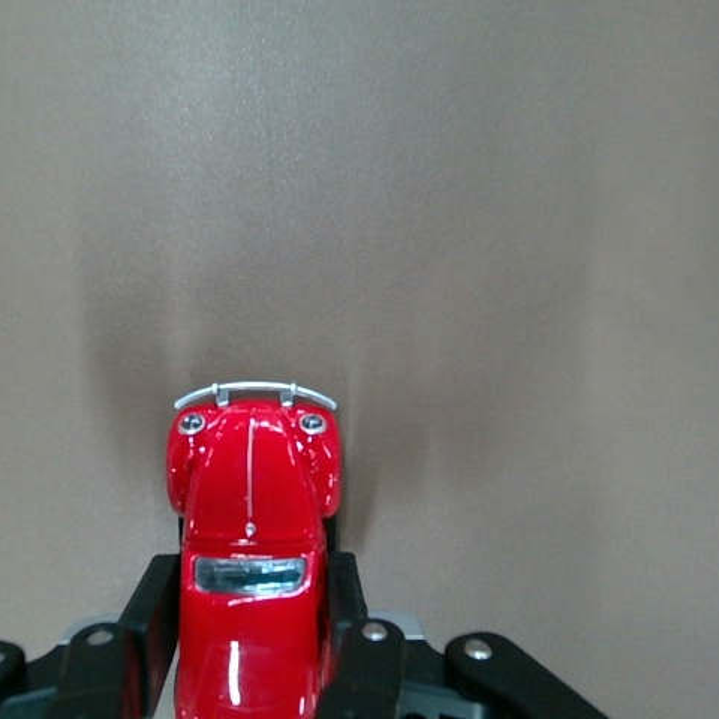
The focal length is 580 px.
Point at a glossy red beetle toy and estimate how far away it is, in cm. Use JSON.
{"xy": [253, 460], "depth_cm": 13.7}
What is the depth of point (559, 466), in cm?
16.0
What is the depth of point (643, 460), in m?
0.16
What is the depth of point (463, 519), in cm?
16.2
